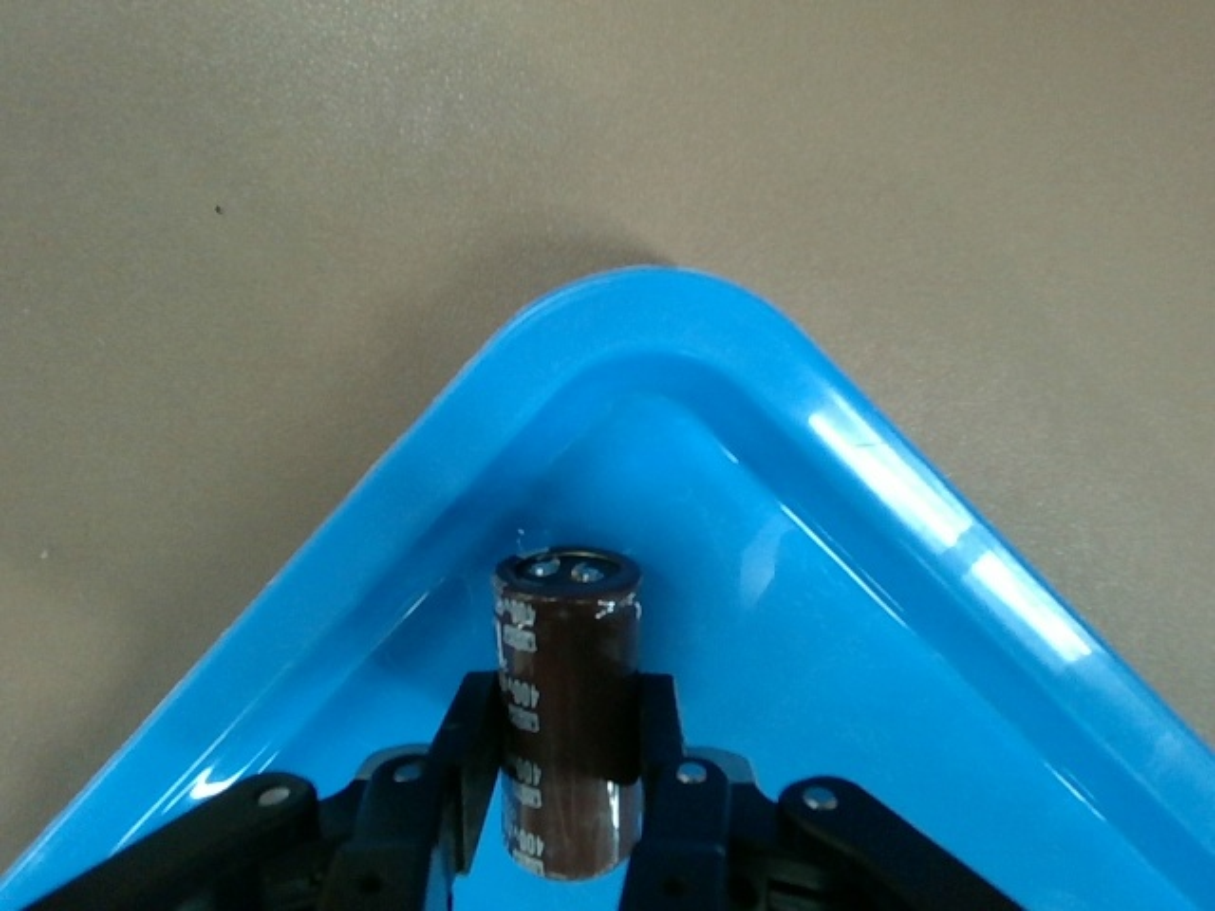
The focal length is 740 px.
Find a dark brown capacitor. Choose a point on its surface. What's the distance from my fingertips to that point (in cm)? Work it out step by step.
Where the fingertips would meet: at (567, 741), depth ≈ 16.4 cm
Dark brown capacitor: at (566, 612), depth ≈ 13.3 cm
Ahead = object depth − fingertip depth = 13.3 − 16.4 = -3.1 cm
Right of the fingertips ≈ 0.2 cm
Down from the fingertips ≈ -3.5 cm
Total distance = √(ahead² + right² + down²) = √((-3.1)² + 0.2² + (-3.5)²) = 4.7 cm
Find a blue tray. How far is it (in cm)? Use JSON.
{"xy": [845, 627], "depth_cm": 16.3}
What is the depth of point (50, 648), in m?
0.172
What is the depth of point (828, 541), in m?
0.158
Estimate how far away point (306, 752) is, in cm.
17.2
